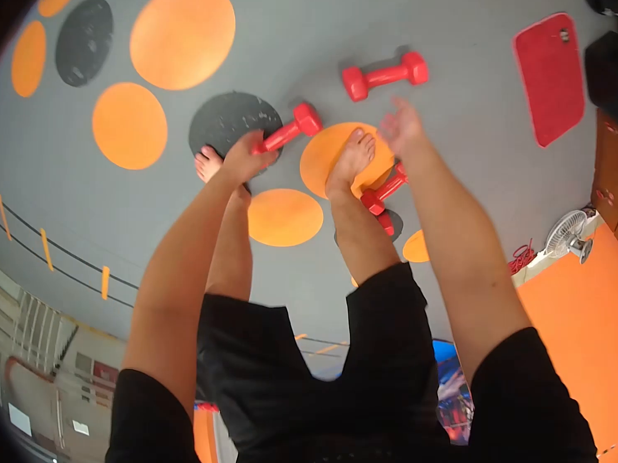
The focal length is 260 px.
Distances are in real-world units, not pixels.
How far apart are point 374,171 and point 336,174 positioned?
183 mm

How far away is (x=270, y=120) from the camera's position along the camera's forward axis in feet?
2.121

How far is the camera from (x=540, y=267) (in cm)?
136.9

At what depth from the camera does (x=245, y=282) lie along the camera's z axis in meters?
0.576

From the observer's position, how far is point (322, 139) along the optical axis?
69.5cm

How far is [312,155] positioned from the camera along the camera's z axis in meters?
0.734

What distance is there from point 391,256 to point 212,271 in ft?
1.277

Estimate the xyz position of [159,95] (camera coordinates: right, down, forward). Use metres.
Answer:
(-0.441, -0.379, 0.557)

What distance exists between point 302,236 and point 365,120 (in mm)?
499

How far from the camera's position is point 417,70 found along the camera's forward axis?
46.9 cm

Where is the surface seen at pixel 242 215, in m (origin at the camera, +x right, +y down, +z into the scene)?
(-0.180, -0.042, 0.676)

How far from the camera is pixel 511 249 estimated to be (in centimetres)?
124.3

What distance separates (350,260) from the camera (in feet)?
1.875

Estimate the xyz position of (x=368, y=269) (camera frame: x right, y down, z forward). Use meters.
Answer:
(0.125, 0.081, 0.530)

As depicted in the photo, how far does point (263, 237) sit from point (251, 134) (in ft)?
1.807

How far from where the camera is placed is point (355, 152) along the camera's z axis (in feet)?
2.317
